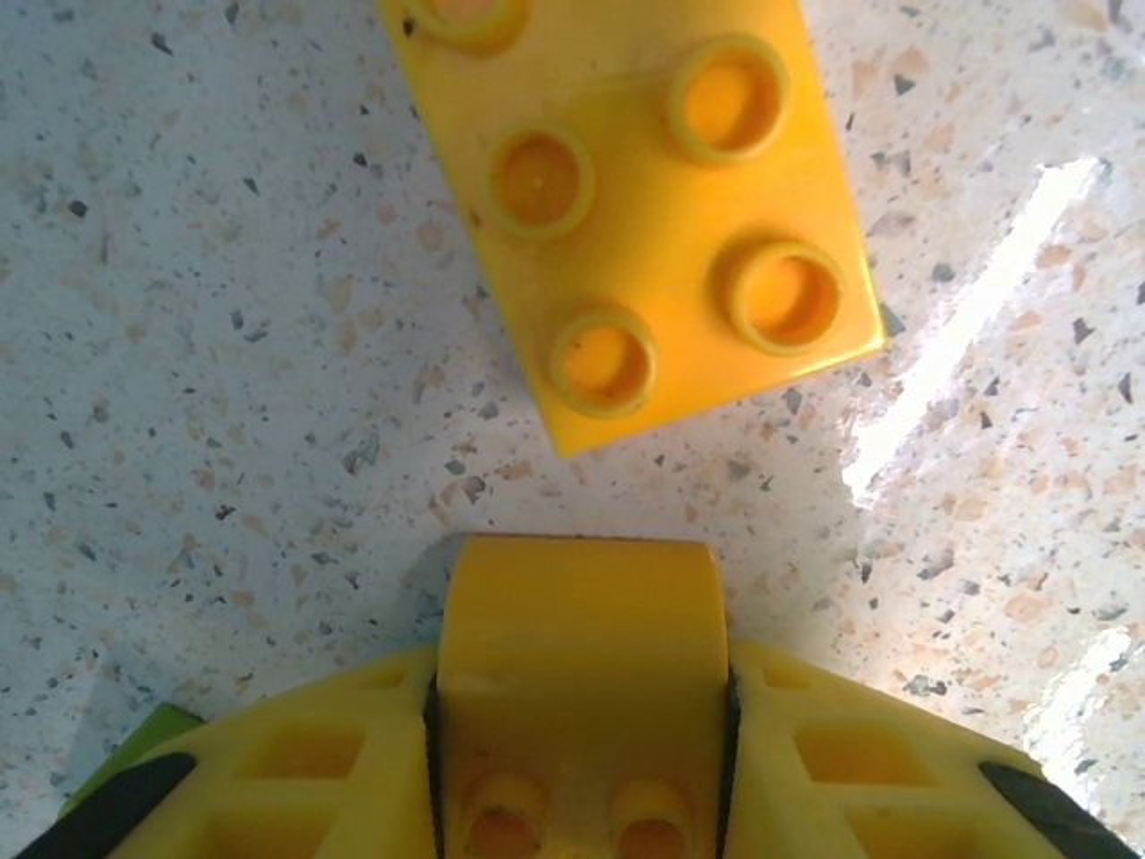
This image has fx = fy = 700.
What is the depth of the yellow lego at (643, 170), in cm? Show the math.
Real size ≈ 3.1 cm
Endpoints: (469, 229), (827, 109)
Size in pixels = √((827 − 469)² + (229 − 109)²) = 378 px
Depth = focal length × real size ÷ size in pixels = 700 × 3.1 ÷ 378 = 5.7 cm
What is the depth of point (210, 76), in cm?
7.6
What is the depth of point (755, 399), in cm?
8.1
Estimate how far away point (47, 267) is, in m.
0.084
